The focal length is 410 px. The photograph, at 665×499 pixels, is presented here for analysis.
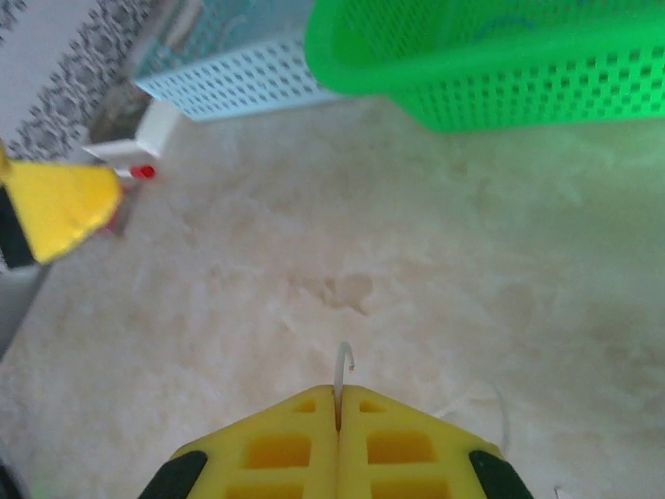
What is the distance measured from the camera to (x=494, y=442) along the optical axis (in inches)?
7.65

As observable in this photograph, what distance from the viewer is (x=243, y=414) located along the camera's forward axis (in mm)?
286

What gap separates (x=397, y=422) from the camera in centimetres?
7.3

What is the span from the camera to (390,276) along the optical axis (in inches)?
10.35

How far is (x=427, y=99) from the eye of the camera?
22.4 centimetres

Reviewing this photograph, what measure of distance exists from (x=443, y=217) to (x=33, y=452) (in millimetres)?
472

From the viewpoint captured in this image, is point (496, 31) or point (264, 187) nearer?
point (496, 31)

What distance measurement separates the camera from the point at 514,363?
0.665 ft

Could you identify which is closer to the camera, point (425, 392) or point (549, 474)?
point (549, 474)

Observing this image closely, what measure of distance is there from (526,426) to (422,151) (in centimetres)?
18.3

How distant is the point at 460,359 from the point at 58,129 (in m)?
0.682

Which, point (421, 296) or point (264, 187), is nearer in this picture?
point (421, 296)

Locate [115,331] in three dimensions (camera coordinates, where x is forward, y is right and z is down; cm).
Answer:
(42.3, -22.6, 8.0)

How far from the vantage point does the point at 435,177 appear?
10.72 inches

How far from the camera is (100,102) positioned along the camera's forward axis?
2.161 ft

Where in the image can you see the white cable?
(339, 367)

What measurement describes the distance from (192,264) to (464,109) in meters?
0.279

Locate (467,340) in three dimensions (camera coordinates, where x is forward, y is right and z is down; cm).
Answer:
(22.0, 7.2, 4.7)
